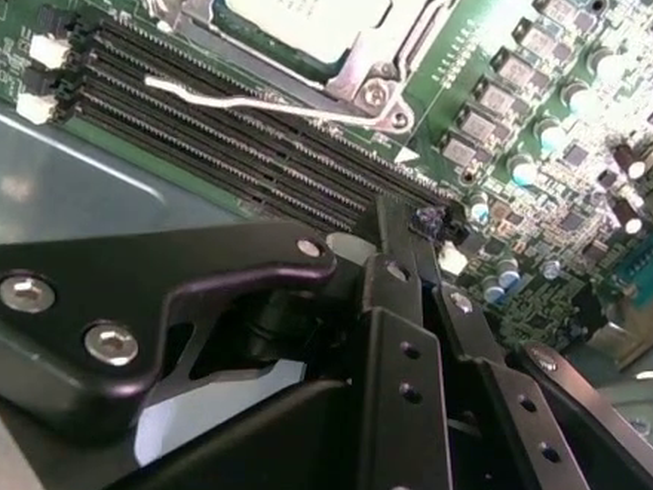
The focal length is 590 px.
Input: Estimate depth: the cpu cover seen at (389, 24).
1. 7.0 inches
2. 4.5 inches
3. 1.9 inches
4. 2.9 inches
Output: 1. 7.0 inches
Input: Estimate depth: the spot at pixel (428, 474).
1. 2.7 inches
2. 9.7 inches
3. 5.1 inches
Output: 1. 2.7 inches
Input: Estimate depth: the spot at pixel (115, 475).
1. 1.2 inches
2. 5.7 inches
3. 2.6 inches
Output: 3. 2.6 inches
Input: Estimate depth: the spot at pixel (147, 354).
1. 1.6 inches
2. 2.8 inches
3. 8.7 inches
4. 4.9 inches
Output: 2. 2.8 inches
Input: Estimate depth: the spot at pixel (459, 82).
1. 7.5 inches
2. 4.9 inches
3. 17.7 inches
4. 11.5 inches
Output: 1. 7.5 inches
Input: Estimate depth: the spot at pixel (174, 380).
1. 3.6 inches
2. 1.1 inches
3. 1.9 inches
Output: 1. 3.6 inches
